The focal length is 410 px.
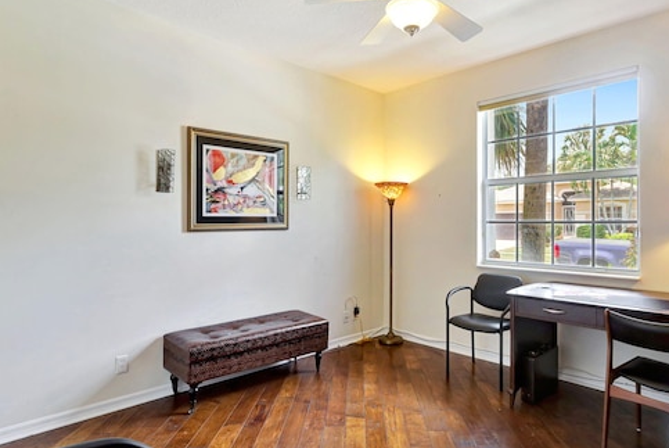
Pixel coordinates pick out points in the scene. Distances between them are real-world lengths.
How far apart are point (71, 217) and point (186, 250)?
76 centimetres

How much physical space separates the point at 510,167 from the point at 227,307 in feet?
8.99

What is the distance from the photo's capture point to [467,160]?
384 centimetres

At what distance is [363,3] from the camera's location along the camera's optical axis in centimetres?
271

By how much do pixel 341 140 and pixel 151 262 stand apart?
2141mm

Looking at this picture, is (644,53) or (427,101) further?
(427,101)

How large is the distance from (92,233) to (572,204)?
11.6 ft

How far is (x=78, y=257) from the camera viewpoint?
2.66m

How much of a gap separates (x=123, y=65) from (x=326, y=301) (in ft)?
8.36

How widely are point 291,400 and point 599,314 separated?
2.08 meters

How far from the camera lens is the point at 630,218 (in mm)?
2933

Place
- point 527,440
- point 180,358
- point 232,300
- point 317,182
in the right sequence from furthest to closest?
point 317,182 > point 232,300 > point 180,358 > point 527,440

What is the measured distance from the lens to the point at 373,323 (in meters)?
4.45

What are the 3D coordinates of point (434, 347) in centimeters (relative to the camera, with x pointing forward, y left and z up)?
(405, -101, -124)

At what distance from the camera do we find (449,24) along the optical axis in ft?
7.57

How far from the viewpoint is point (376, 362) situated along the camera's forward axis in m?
3.65

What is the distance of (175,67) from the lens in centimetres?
309

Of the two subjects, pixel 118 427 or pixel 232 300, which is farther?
pixel 232 300

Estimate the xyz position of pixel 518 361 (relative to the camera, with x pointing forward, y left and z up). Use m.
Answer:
(2.78, -1.29, -0.96)

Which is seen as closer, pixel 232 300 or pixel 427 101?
pixel 232 300

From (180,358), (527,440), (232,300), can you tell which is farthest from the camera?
(232,300)

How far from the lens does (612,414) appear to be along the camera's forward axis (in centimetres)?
257

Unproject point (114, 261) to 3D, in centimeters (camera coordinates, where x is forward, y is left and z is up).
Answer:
(280, 146, -25)
